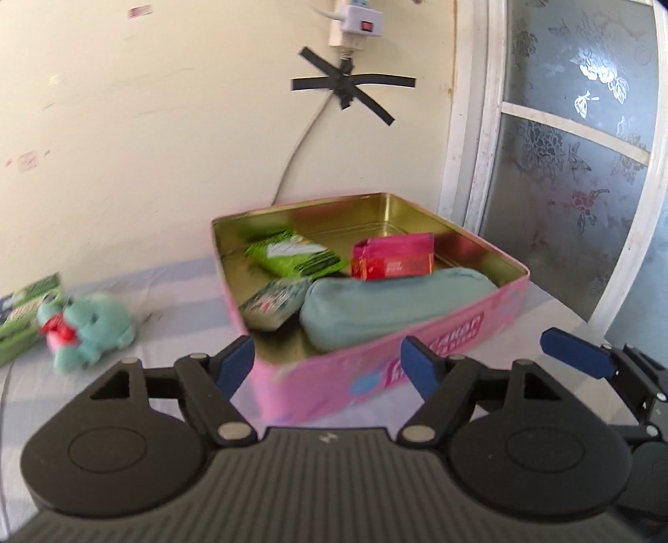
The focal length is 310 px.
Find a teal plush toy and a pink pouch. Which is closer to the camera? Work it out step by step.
Teal plush toy: pixel (87, 327), depth: about 23.9 cm
Pink pouch: pixel (404, 255), depth: about 34.1 cm
Compare the depths: 23.9 < 34.1
Closer: teal plush toy
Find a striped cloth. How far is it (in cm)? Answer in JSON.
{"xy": [177, 308], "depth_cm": 34.6}
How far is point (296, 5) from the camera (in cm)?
32.6
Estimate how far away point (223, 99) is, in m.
0.365
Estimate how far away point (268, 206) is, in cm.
47.7
